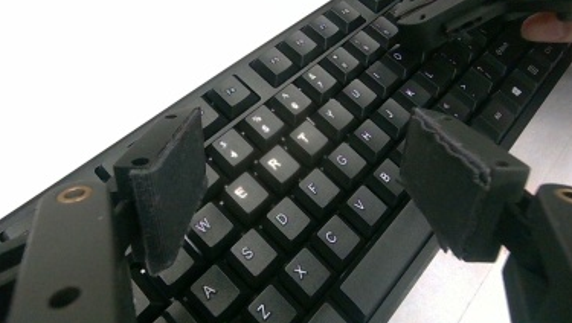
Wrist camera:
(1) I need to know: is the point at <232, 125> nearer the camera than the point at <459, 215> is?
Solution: Nope
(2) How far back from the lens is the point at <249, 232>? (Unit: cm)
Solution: 12.7 centimetres
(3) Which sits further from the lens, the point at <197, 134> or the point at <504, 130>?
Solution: The point at <504, 130>
